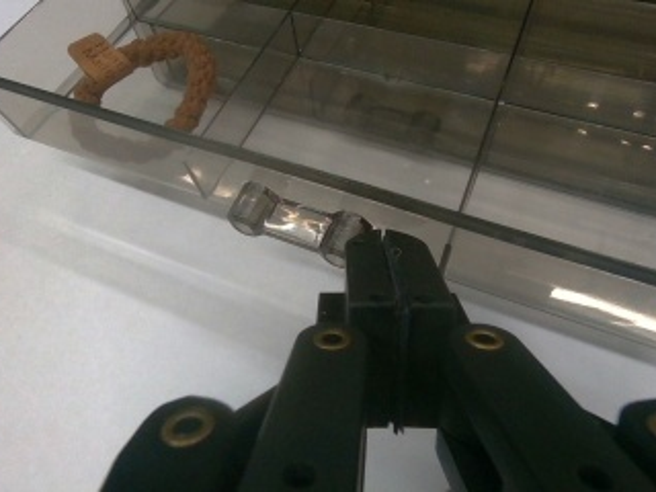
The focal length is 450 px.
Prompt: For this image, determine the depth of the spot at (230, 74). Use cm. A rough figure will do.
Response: 19 cm

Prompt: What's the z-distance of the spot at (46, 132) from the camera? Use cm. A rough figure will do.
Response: 13 cm

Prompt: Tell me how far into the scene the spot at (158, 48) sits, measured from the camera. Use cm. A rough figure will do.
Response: 16 cm

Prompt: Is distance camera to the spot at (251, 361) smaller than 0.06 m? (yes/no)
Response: No

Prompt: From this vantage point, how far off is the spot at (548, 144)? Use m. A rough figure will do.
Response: 0.16 m

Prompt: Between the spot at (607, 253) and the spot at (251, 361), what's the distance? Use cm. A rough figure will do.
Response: 13 cm

